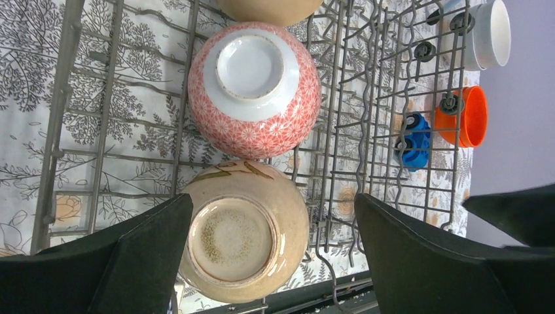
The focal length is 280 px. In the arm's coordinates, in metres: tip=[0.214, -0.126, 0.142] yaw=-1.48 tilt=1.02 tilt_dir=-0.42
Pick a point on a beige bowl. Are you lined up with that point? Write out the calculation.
Beige bowl: pixel (282, 13)
Spot straight below the gripper: (229, 186)
Error right in the picture ≈ 0.058 m
Error up in the picture ≈ 0.136 m
Picture right, in the arm's axes = (cos(yaw), sin(yaw)) = (cos(-1.48), sin(-1.48)) = (0.091, -0.996)
Picture up, in the arm's axes = (-sin(yaw), cos(yaw)) = (0.996, 0.091)
Move = error right · picture right + error up · picture up = 0.058 · (0.091, -0.996) + 0.136 · (0.996, 0.091) = (0.141, -0.045) m
Goal = tip + move = (0.214, -0.126) + (0.141, -0.045) = (0.355, -0.171) m
Length of the move = √(0.141² + (-0.045)²) = 0.148 m
Lined up (within 0.02 m)? 0.148 ≥ 0.02, so no
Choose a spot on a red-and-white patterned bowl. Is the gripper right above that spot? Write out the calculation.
Red-and-white patterned bowl: pixel (253, 86)
Spot straight below the gripper: (229, 186)
Error right in the picture ≈ 0.017 m
Error up in the picture ≈ 0.067 m
Picture right, in the arm's axes = (cos(yaw), sin(yaw)) = (cos(-1.48), sin(-1.48)) = (0.091, -0.996)
Picture up, in the arm's axes = (-sin(yaw), cos(yaw)) = (0.996, 0.091)
Move = error right · picture right + error up · picture up = 0.017 · (0.091, -0.996) + 0.067 · (0.996, 0.091) = (0.068, -0.011) m
Goal = tip + move = (0.214, -0.126) + (0.068, -0.011) = (0.282, -0.137) m
Length of the move = √(0.068² + (-0.011)²) = 0.069 m
Lined up (within 0.02 m)? 0.069 ≥ 0.02, so no
